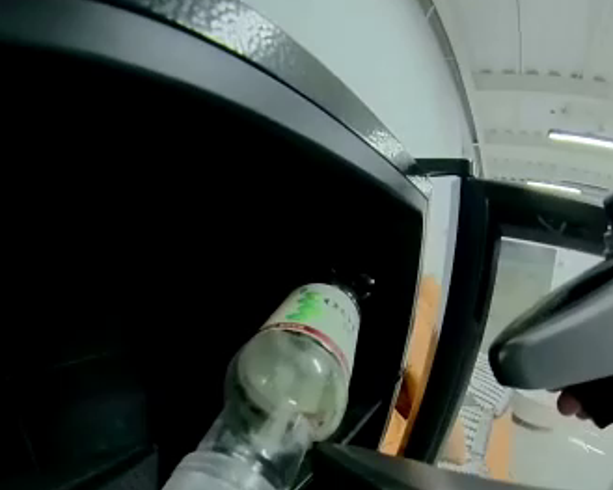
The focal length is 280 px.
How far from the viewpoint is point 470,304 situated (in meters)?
0.237

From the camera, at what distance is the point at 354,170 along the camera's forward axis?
12.9cm

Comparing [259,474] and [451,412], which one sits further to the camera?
[451,412]

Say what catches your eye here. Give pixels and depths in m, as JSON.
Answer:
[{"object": "bottle", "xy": [282, 390], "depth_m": 0.100}]

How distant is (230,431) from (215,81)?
10.5 centimetres

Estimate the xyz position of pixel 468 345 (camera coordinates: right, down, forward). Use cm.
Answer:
(15.0, 8.2, 23.8)

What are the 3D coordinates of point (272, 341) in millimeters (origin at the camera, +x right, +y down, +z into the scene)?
(-13, 40, 113)

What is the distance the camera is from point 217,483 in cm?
6.1

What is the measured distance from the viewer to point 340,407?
110 millimetres

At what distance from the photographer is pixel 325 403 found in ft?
0.345

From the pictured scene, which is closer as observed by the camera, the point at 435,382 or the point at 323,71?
the point at 323,71

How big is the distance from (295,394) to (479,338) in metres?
0.218

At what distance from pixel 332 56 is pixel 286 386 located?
786 millimetres

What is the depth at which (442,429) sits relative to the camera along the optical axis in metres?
0.238

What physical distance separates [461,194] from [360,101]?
15.3 cm

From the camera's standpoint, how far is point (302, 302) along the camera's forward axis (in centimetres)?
14.1

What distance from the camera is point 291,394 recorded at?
10.1cm
